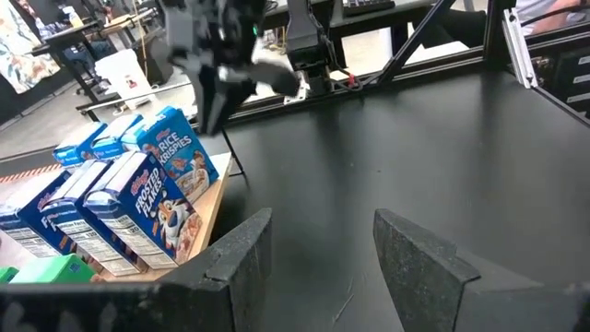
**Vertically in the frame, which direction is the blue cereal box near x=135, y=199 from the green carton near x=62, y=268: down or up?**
Up

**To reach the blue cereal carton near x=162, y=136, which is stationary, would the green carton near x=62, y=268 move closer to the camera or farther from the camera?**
Farther

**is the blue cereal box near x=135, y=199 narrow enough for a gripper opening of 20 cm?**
Yes

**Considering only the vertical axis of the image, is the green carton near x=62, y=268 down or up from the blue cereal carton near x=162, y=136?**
Down

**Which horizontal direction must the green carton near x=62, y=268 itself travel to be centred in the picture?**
Right

